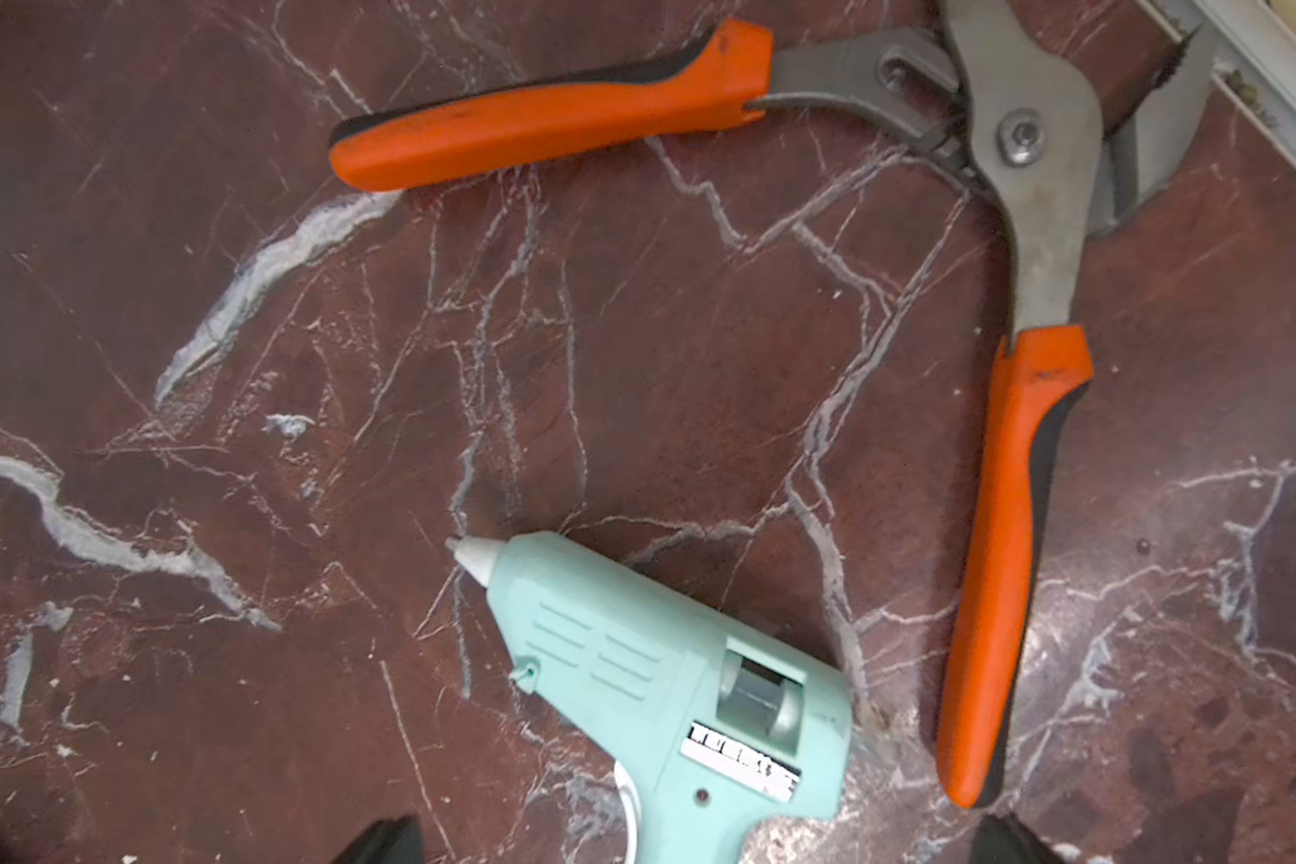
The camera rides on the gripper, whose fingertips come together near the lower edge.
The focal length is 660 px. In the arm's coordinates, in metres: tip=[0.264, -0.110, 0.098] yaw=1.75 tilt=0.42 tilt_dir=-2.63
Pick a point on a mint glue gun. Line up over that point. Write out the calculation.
Mint glue gun: pixel (718, 716)
Spot straight below the gripper: (736, 679)
Error right in the picture ≈ -0.005 m
Error up in the picture ≈ -0.008 m
Picture right, in the arm's axes = (cos(yaw), sin(yaw)) = (cos(1.75), sin(1.75)) = (-0.178, 0.984)
Picture up, in the arm's axes = (-sin(yaw), cos(yaw)) = (-0.984, -0.178)
Move = error right × picture right + error up × picture up = -0.005 × (-0.178, 0.984) + (-0.008) × (-0.984, -0.178) = (0.009, -0.003) m
New position = tip + move = (0.264, -0.110) + (0.009, -0.003) = (0.273, -0.113) m
Distance to move = √(0.009² + (-0.003)²) = 0.009 m
Lined up before the move (within 0.02 m)? 0.009 < 0.02, so yes
